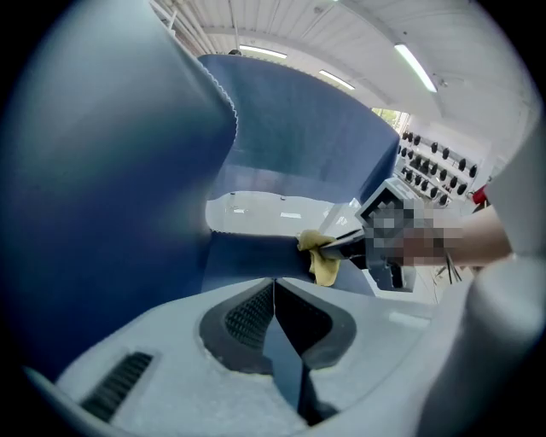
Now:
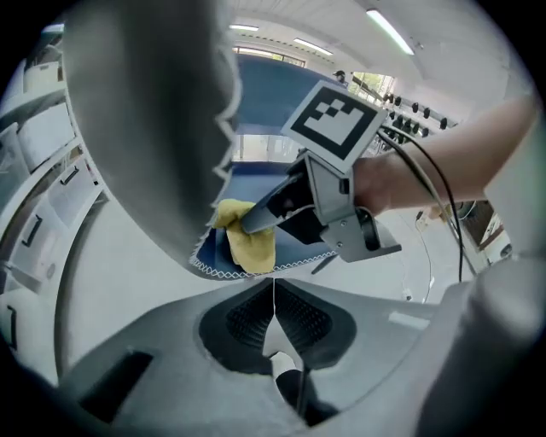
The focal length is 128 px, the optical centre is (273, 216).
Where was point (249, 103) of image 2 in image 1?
[270, 144]
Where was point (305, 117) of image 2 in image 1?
moved
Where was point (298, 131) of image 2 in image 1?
moved
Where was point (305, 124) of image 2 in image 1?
moved
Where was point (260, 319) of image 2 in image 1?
on the gripper
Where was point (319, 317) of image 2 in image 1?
on the gripper
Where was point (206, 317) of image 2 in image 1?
on the gripper
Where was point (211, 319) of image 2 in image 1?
on the gripper
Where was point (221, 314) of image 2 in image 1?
on the gripper
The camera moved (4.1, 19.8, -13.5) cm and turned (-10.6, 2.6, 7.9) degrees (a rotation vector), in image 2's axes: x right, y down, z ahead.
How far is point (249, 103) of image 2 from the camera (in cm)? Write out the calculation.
In image 1: (270, 144)
Lens distortion: too large to triangulate
Depth by eye: about 37.8 cm
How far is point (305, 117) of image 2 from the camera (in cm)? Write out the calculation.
In image 1: it moved, so can't triangulate
Depth by eye: about 10.4 cm
